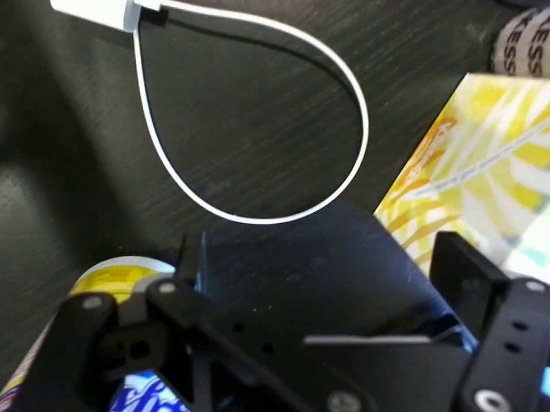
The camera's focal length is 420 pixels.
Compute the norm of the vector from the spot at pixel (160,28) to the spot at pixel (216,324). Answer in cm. 22.8 cm
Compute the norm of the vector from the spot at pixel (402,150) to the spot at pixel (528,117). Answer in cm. 10.7 cm
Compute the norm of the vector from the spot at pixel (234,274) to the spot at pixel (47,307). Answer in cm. 15.0 cm
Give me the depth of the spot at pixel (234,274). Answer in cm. 32.4 cm
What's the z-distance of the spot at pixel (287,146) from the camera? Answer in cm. 29.6 cm
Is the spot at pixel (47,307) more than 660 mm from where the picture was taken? no
